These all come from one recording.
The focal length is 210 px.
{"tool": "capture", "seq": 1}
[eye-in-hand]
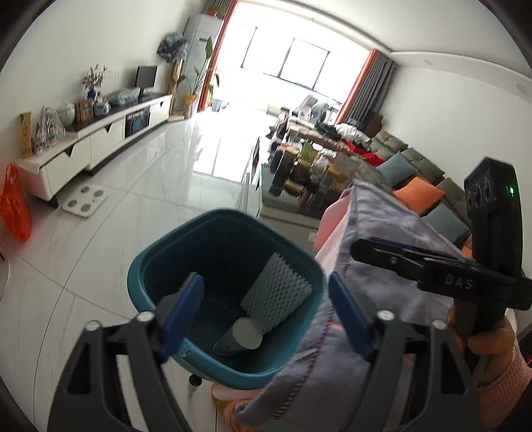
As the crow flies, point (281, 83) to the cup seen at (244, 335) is 15.7 ft.
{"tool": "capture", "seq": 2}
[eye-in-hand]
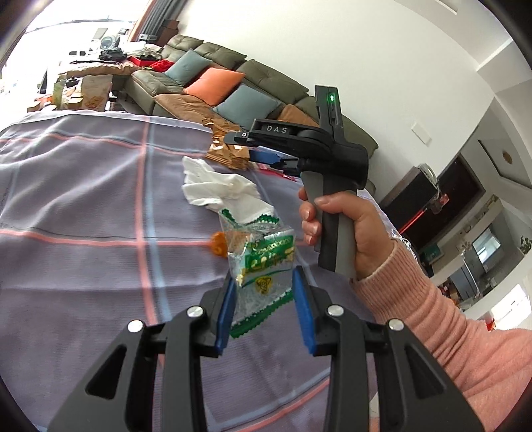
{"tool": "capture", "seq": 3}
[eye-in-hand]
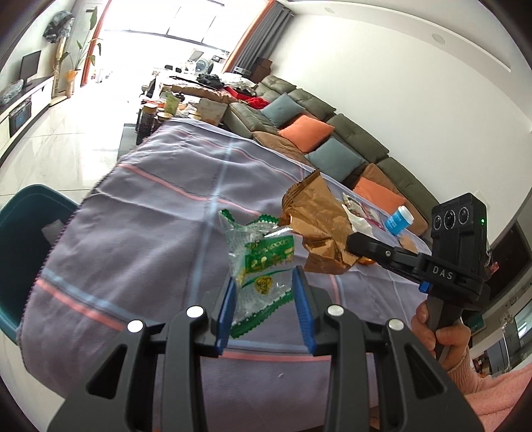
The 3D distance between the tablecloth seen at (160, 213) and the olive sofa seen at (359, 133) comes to 6.3 ft.
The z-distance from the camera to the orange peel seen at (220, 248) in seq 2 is 0.6 ft.
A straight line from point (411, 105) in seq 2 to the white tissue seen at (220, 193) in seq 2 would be 5.8 ft long.
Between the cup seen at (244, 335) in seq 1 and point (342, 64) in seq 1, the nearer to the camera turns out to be the cup seen at (244, 335) in seq 1.
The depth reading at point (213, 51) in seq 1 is 7.5 ft.
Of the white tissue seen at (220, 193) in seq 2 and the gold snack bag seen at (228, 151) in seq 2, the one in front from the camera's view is the white tissue.
